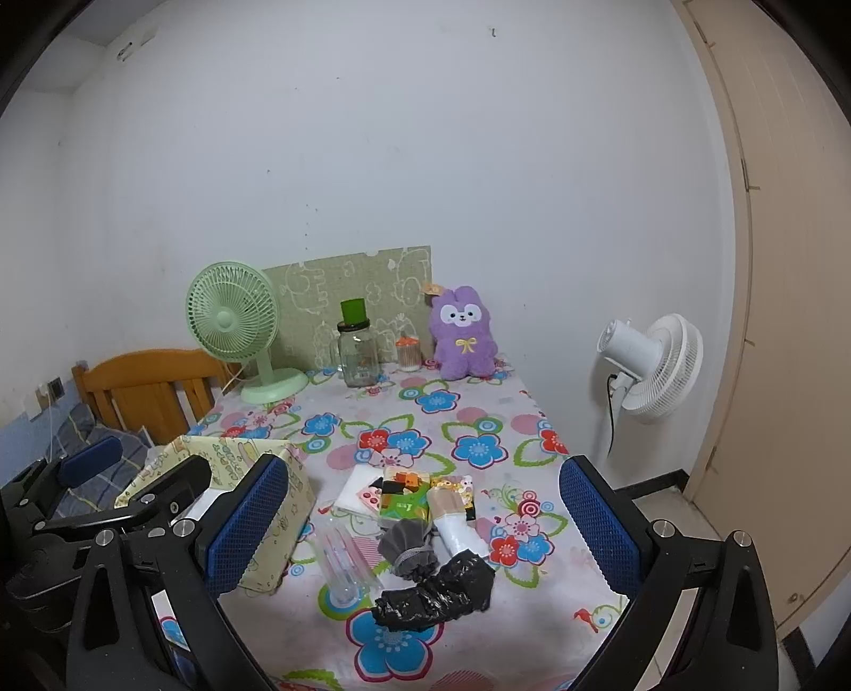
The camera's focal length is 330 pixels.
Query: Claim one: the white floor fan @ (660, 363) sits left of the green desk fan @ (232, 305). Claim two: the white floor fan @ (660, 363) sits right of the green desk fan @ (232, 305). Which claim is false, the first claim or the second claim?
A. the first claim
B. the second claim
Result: A
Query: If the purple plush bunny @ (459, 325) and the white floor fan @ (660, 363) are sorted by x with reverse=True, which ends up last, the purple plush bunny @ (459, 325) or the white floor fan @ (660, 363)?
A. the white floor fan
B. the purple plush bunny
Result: B
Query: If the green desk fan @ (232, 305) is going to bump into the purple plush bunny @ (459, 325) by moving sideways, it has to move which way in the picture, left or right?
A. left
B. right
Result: B
